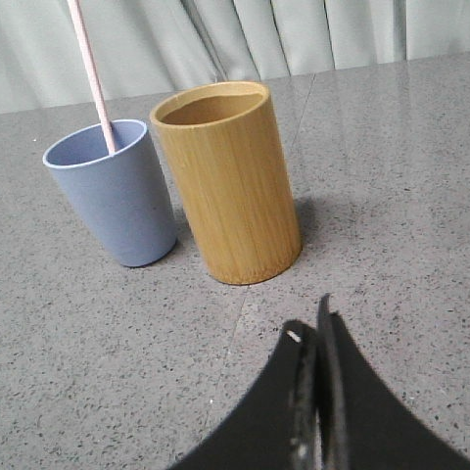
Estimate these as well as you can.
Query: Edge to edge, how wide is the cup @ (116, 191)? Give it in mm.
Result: around 69 millimetres
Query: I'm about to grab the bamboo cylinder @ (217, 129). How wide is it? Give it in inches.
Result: around 3.0 inches
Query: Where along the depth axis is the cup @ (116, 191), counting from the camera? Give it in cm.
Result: around 35.3 centimetres
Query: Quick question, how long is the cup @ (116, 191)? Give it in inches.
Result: around 4.7 inches
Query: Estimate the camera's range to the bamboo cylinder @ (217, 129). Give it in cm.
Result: around 29.6 centimetres
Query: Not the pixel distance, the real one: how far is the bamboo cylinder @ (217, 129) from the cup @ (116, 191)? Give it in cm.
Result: around 10.8 centimetres
